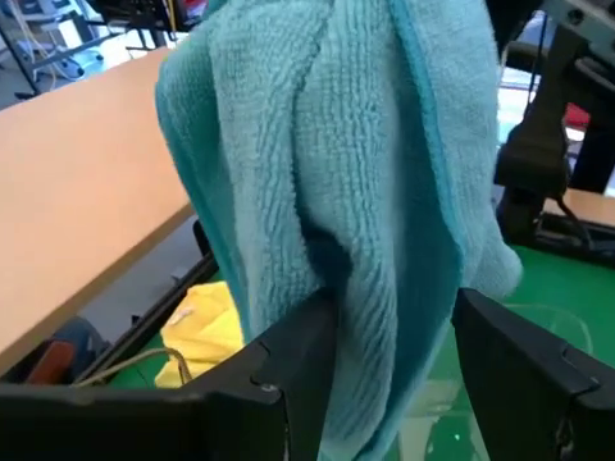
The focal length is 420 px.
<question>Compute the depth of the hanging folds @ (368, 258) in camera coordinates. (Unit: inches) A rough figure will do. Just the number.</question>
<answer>4</answer>
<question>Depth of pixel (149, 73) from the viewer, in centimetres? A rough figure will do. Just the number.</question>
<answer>126</answer>
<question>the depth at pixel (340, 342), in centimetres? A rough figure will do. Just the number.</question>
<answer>10</answer>
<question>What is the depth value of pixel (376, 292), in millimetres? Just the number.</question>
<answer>98</answer>
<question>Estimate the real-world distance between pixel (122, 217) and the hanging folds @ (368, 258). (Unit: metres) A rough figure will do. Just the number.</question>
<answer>0.67</answer>
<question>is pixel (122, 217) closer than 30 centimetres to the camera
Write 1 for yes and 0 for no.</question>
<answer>0</answer>
